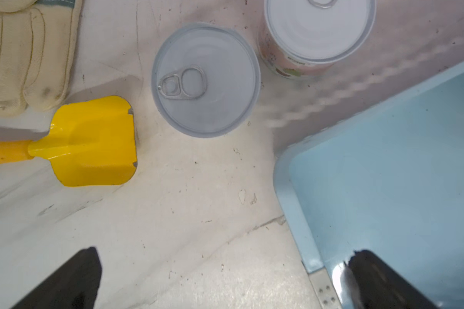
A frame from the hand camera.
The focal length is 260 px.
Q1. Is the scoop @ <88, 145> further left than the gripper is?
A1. yes

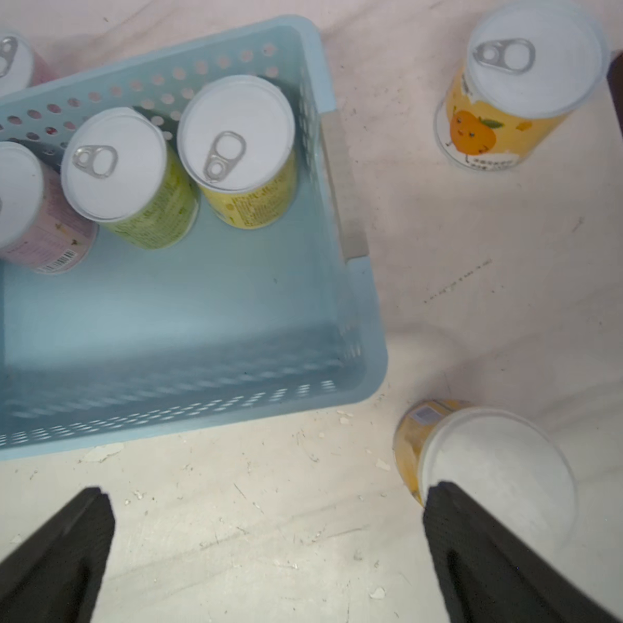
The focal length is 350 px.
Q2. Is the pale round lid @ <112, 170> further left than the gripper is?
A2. yes

